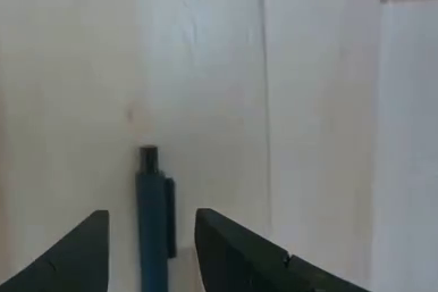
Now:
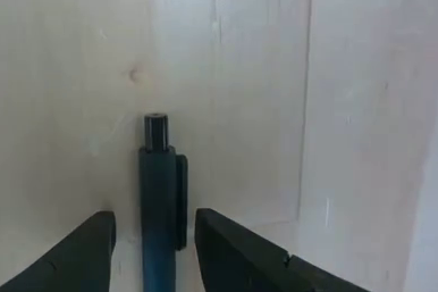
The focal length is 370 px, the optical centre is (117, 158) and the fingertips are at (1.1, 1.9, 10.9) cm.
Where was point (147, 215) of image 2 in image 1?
[142, 224]
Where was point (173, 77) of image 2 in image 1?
[160, 116]
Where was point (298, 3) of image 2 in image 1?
[255, 59]
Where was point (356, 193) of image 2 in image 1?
[315, 207]
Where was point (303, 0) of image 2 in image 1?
[260, 57]
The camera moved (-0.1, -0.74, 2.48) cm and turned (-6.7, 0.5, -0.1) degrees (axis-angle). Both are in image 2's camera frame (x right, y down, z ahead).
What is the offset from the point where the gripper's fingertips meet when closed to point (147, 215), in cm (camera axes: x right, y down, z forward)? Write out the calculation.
Same point in image 1: (142, 224)
Lens distortion: small
Without the rotation = (142, 224) rotated by (6.7, -0.5, 0.1) degrees = (138, 180)
Shift in y = 180 - 215 = -35 px
Pixels from centre = 180 - 158 = 22 px
Depth = (focal length · move down - pixels from centre · move ahead) / shift = (370 · (-0.74) - 22 · 2.48) / (-35) = (-273.8 - 54.56) / (-35) = -328.36 / (-35) = 9.4 cm
Right of the camera = (x - centre x) · depth / focal length = (147 - 117) · 9.4 / 370 = 0.8 cm
Down from the camera = (y - centre y) · depth / focal length = (215 - 158) · 9.4 / 370 = 1.4 cm
Offset = (right, down, depth) - fingertips = (0.8, 1.4, 9.4) - (1.1, 1.9, 10.9) = (-0.3, -0.5, -1.5) cm
Is that point where the fingertips would close? yes
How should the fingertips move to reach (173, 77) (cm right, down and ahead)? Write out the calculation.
Same point in image 1: (160, 116)
Lens distortion: small
Without the rotation = (160, 116) rotated by (6.7, -0.5, 0.1) degrees = (158, 72)
Shift in x = 158 - 173 = -15 px
Pixels from centre = 158 - 117 = 41 px
Depth = (focal length · move right - pixels from centre · move ahead) / shift = (370 · (-0.1) - 41 · 2.48) / (-15) = (-37 - 101.68) / (-15) = -138.68 / (-15) = 9.2 cm
Right of the camera = (x - centre x) · depth / focal length = (173 - 117) · 9.2 / 370 = 1.4 cm
Down from the camera = (y - centre y) · depth / focal length = (77 - 158) · 9.2 / 370 = -2.0 cm
Offset = (right, down, depth) - fingertips = (1.4, -2.0, 9.2) - (1.1, 1.9, 10.9) = (0.3, -3.9, -1.7) cm
Is that point where the fingertips would close? no
